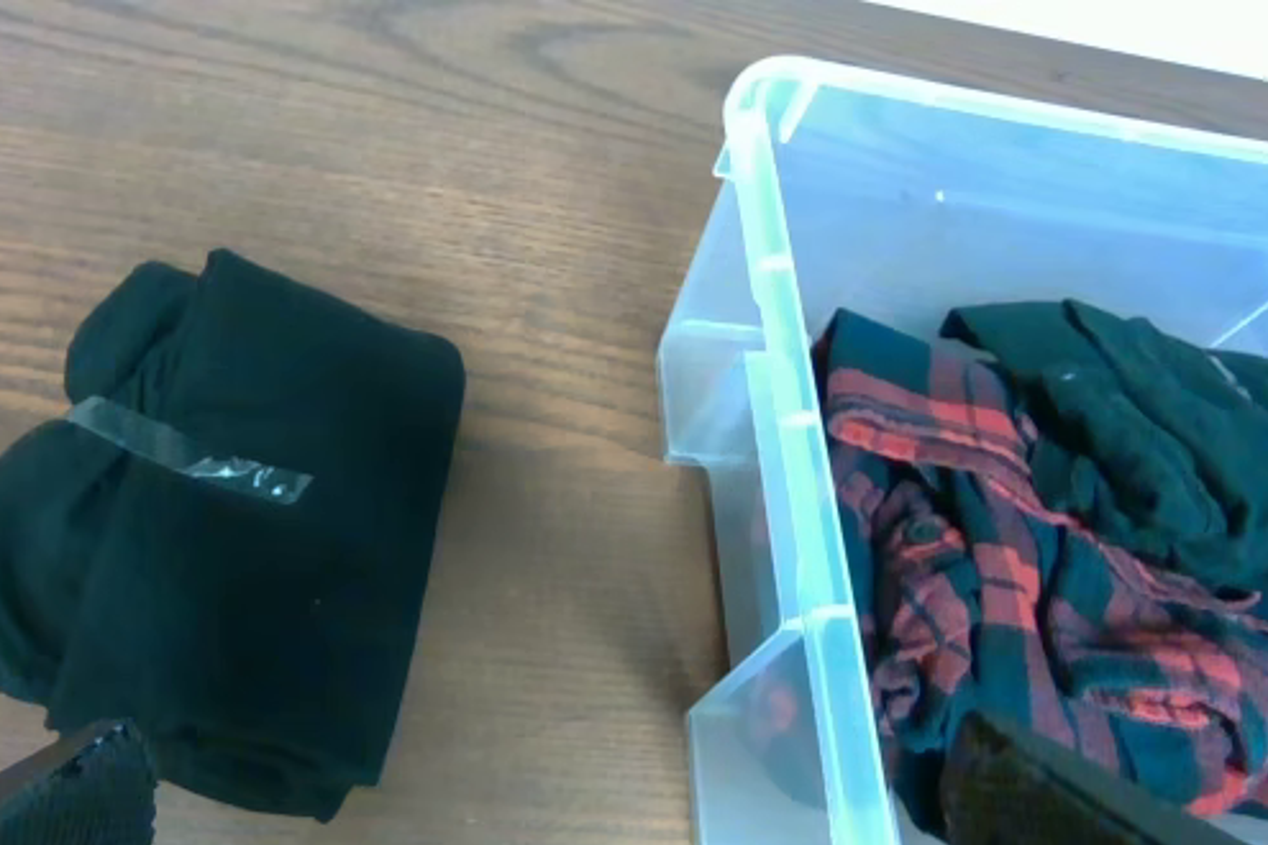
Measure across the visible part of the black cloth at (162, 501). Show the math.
Real size ~ 13.5 cm
Edge pixels: (19, 443), (418, 605)
Size in the image = sqrt((418 - 19)**2 + (605 - 443)**2) = 431 px
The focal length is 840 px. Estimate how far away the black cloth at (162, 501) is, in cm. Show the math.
Depth = focal length * real size / size in the image = 840 * 13.5 / 431 = 26.3 cm
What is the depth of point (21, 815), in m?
0.072
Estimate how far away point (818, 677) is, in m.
0.187
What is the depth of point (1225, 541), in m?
0.263
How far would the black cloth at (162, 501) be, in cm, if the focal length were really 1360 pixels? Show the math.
Depth = focal length * real size / size in the image = 1360 * 13.5 / 431 = 42.6 cm
